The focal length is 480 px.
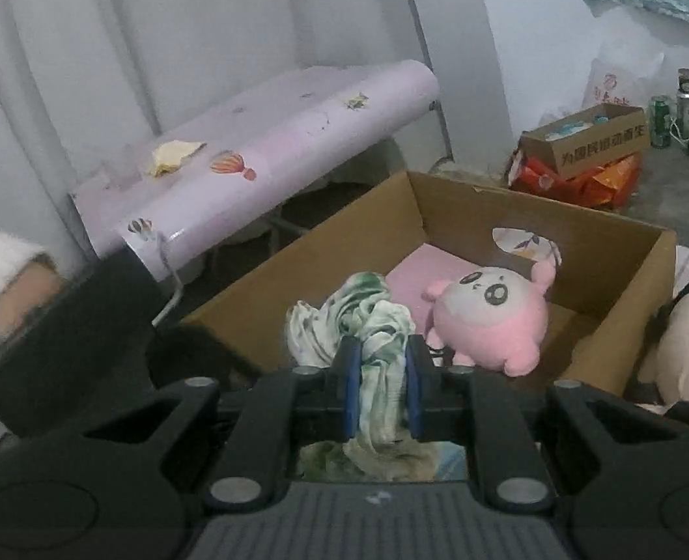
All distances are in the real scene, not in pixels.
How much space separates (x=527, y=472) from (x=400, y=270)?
46.5cm

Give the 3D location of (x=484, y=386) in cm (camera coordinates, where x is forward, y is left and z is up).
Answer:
(9.1, -2.7, -2.1)

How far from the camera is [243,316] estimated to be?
18.13 inches

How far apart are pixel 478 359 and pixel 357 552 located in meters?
0.36

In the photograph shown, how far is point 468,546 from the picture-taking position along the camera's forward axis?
0.05m

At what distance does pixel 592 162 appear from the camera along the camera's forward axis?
4.156ft

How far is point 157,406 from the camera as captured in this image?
0.08m

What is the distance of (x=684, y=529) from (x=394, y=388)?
8.5 cm

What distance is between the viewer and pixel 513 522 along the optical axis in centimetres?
5.2

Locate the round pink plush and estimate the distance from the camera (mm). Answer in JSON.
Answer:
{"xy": [486, 314], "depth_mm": 386}

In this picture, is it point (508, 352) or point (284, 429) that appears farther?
point (508, 352)

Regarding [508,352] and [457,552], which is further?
[508,352]

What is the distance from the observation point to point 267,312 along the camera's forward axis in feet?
1.55

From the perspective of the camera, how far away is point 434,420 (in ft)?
0.30

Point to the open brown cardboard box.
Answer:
(620, 291)

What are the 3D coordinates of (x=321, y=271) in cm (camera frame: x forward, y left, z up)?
(49.4, 2.3, 0.9)

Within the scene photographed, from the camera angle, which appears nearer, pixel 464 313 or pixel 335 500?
pixel 335 500

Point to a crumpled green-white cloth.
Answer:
(365,329)

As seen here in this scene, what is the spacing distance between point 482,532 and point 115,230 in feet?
2.91

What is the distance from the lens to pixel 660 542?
4.3cm
